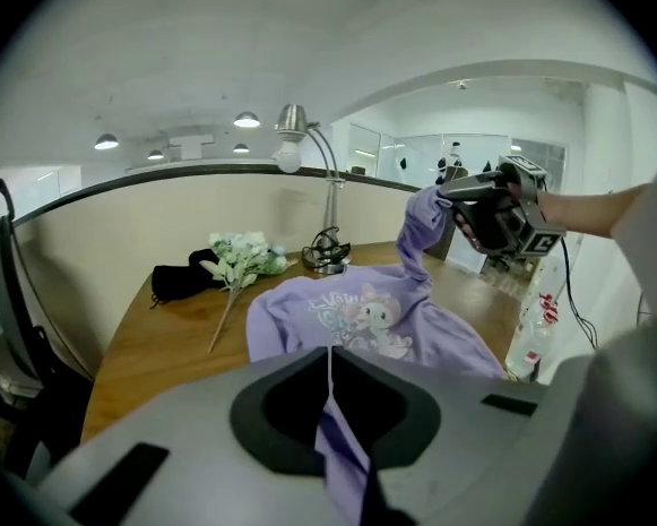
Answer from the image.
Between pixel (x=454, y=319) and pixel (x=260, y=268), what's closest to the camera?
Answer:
Of pixel (x=454, y=319) and pixel (x=260, y=268), the lower depth value goes to pixel (x=454, y=319).
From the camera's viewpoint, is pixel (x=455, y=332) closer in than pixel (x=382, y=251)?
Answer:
yes
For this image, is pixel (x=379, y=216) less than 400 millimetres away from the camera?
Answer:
no
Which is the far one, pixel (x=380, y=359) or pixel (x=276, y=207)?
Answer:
Between pixel (x=276, y=207) and pixel (x=380, y=359), the one that lies farther from the camera is pixel (x=276, y=207).
